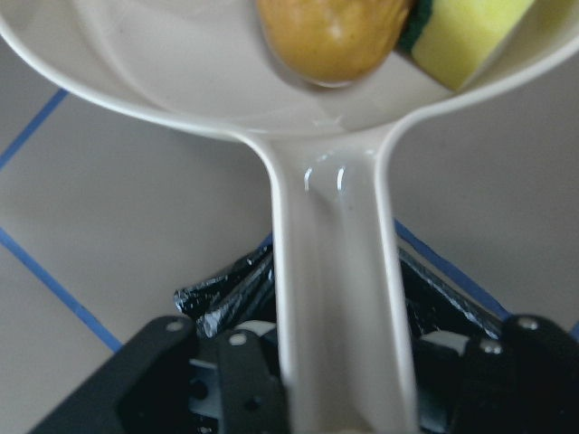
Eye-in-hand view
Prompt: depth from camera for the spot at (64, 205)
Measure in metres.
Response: 0.369 metres

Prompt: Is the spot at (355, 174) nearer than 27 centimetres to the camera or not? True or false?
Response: true

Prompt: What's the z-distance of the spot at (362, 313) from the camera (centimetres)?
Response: 12.1 centimetres

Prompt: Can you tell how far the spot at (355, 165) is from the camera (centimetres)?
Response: 13.2 centimetres

